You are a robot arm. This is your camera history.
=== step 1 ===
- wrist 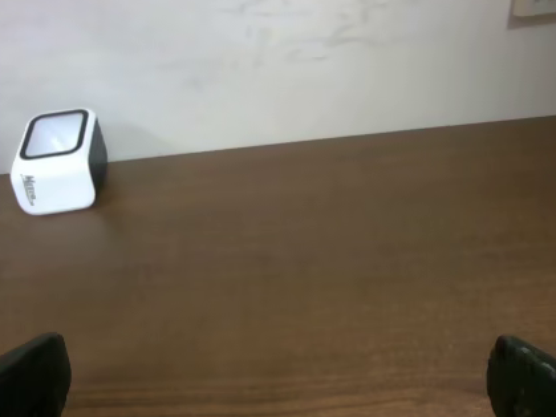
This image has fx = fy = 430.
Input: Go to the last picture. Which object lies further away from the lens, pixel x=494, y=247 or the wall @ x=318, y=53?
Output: The wall @ x=318, y=53.
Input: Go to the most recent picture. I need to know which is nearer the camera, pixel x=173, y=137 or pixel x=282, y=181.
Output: Pixel x=282, y=181.
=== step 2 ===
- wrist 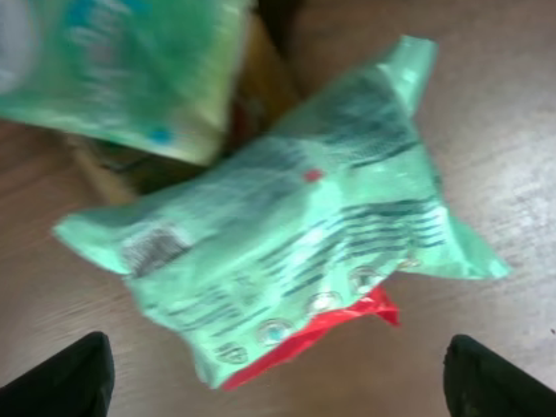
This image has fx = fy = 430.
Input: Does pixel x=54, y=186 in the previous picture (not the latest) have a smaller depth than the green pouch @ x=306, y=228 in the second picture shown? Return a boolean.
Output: False
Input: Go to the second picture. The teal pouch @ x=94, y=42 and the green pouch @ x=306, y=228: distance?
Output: 7.2cm.
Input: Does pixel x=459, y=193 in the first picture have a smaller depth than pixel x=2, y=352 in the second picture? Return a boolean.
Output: False
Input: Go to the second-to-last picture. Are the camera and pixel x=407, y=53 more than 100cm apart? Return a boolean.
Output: False
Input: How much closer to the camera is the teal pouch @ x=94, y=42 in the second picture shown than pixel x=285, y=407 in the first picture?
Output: 16.3cm.
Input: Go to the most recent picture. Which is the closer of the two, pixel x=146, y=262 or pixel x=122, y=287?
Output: Pixel x=146, y=262.
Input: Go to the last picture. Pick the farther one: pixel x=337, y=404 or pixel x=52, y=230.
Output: Pixel x=337, y=404.
